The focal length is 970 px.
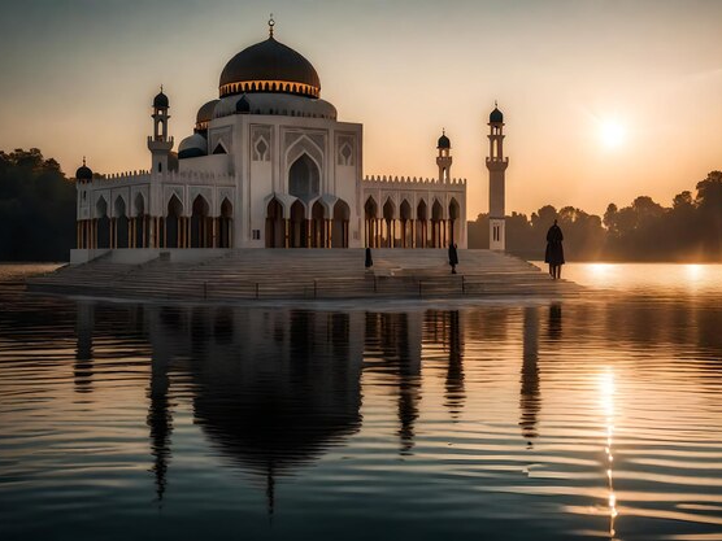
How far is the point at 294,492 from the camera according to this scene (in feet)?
21.8

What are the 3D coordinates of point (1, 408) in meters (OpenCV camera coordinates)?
(-3.77, 1.45, 10.30)

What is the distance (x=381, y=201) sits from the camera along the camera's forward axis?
5518cm

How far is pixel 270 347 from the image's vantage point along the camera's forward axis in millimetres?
16636

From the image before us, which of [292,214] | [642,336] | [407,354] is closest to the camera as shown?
[407,354]

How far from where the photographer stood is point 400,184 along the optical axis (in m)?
55.7

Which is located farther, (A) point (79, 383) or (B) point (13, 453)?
(A) point (79, 383)

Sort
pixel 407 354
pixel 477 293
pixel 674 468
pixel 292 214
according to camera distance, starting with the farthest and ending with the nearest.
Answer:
pixel 292 214 > pixel 477 293 > pixel 407 354 > pixel 674 468

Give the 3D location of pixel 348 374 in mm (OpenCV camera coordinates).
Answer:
(-164, 1386, 13012)

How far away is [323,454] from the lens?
25.9 ft

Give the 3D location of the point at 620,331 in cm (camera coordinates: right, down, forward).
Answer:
(554, 131, 2076)

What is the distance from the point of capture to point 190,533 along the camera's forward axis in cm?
572

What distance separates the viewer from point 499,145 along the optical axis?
192ft

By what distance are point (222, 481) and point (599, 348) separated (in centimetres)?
1112

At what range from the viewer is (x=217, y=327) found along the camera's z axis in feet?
68.8

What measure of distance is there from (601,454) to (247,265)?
33.2 metres

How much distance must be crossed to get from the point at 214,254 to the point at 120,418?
35372 mm

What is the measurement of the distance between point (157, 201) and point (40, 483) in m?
41.7

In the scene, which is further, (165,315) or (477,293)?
(477,293)

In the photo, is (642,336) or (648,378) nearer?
(648,378)

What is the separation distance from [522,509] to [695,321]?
63.9 ft

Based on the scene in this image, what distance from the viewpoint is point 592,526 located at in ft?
19.2

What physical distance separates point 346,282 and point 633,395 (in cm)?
2608
